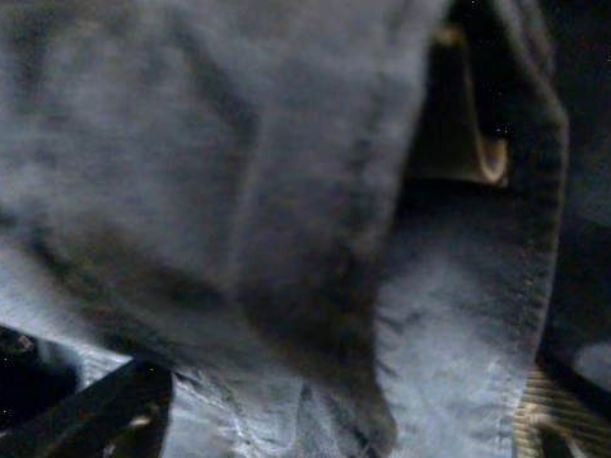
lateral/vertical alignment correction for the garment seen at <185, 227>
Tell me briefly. Approximately 3.4 cm to the left and 3.2 cm up.
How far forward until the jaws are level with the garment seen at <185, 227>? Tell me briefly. Still 1.2 cm.
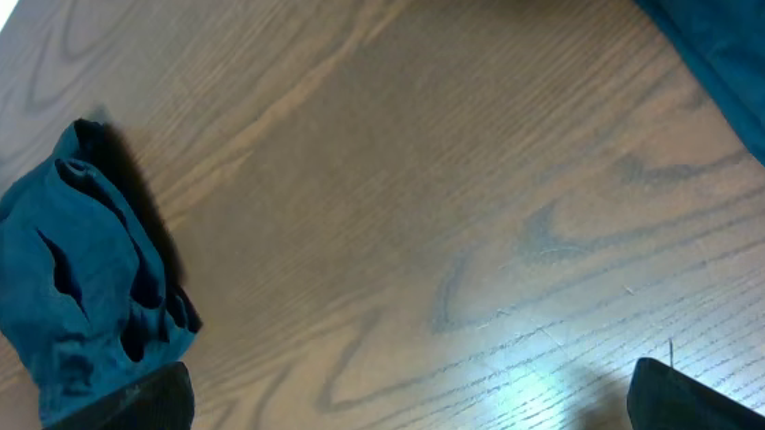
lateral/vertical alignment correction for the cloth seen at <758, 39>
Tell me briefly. Approximately 19.3 cm to the right and 6.8 cm up.
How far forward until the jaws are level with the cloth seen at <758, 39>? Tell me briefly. Still 19.4 cm.
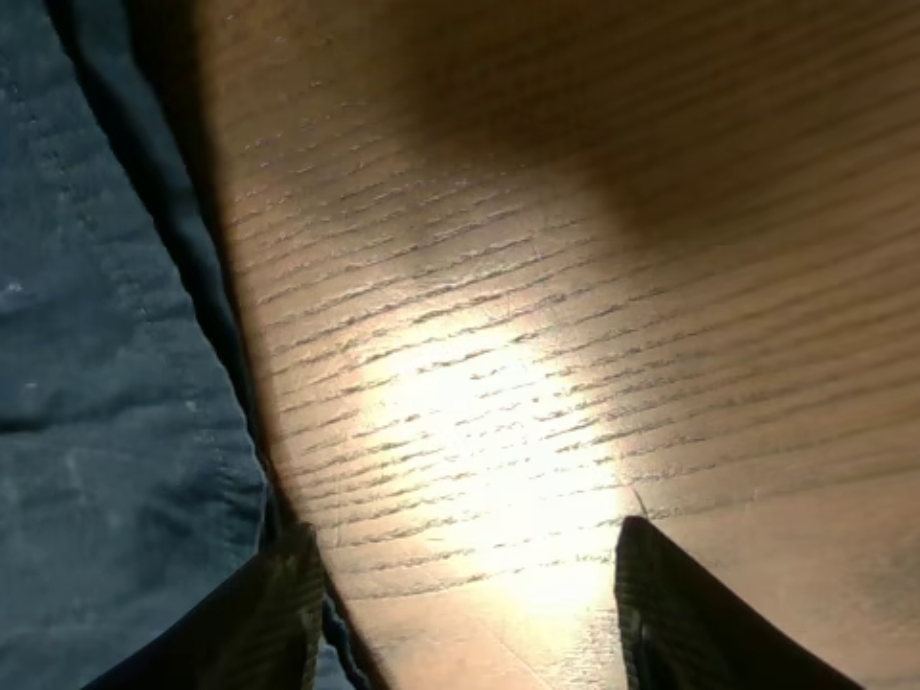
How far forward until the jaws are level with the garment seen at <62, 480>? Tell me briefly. Still 6.1 cm.
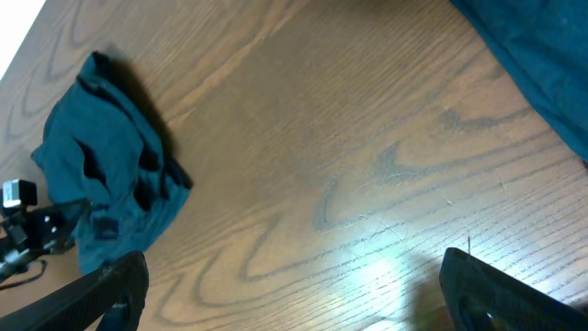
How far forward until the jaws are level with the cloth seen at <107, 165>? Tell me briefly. Still 32.6 cm.
